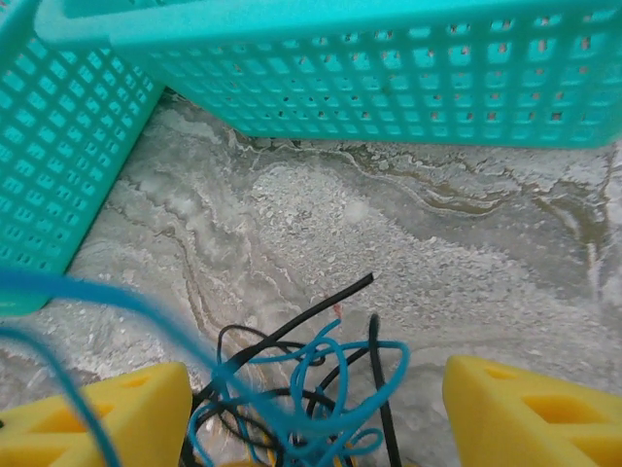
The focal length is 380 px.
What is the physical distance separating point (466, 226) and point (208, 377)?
0.136 meters

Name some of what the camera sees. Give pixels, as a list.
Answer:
- blurred blue strand (107, 297)

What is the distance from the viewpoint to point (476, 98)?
0.442 ft

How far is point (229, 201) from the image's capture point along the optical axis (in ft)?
0.715

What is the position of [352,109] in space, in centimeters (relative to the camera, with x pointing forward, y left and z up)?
(16.3, -1.7, 5.3)

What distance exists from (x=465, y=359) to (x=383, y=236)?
0.094 m

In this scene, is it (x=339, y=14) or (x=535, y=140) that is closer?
(x=339, y=14)

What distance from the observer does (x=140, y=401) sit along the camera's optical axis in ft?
0.234

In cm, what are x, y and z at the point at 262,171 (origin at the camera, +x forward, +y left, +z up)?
(21.9, 2.8, 3.6)

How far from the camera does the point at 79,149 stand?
221 mm

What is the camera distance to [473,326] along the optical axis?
5.81 inches

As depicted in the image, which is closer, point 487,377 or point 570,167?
point 487,377

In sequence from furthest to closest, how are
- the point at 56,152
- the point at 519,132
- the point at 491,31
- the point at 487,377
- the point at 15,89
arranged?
the point at 56,152 > the point at 15,89 > the point at 519,132 > the point at 491,31 > the point at 487,377

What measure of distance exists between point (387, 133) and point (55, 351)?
21.8cm

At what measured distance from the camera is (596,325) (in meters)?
0.134

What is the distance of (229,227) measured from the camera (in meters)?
0.210

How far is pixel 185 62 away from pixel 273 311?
113 mm

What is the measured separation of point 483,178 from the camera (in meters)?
0.172
